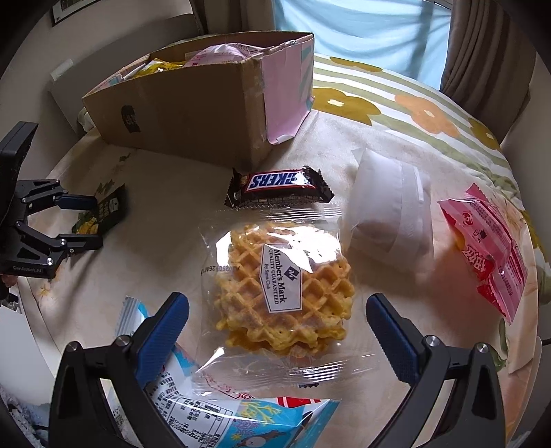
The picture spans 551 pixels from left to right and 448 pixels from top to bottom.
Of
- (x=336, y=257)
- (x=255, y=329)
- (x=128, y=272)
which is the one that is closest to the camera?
(x=255, y=329)

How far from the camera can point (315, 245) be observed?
13.2cm

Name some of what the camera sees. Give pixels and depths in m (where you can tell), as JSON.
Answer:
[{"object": "clear bag", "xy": [286, 286]}, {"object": "white pack", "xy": [392, 213], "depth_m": 0.126}, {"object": "green pack", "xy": [109, 211], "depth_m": 0.176}, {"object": "pink pack", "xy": [488, 248]}, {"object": "open box", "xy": [206, 103], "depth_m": 0.132}]

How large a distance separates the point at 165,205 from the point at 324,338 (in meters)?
0.174

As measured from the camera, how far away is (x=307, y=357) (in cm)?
11.5

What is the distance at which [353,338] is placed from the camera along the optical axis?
4.75 inches

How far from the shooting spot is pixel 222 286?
0.381 feet

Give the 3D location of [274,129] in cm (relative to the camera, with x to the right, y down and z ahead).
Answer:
(-0.1, -9.3, 16.8)

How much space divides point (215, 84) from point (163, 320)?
14.7 cm

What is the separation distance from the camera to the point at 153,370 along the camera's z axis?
6.1 cm

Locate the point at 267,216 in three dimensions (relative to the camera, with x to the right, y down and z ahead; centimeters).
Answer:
(-0.7, -1.5, 16.6)

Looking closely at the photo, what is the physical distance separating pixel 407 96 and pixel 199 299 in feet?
3.226

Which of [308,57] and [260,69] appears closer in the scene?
[260,69]

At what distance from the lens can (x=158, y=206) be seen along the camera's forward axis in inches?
7.12

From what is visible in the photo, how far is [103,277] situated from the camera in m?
0.149

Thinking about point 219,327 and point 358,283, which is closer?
point 219,327

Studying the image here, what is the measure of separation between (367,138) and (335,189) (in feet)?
0.304

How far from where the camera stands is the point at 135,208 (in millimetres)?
183
